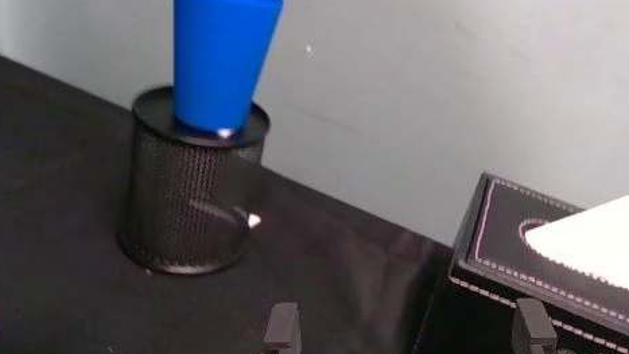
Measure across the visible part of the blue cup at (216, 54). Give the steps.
Actual span: about 5.0 cm
Edges: (174, 44), (262, 65)
Apparent span = sqrt((262 - 174)^2 + (65 - 44)^2) = 90 px
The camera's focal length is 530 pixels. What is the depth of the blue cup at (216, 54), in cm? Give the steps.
Distance = focal length * actual span / apparent span = 530 * 5.0 / 90 = 29.4 cm
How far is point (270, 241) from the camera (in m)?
0.391
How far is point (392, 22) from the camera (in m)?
0.677
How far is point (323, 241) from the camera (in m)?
0.408
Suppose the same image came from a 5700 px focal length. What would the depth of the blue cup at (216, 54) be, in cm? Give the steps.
Distance = focal length * actual span / apparent span = 5700 * 5.0 / 90 = 316.7 cm
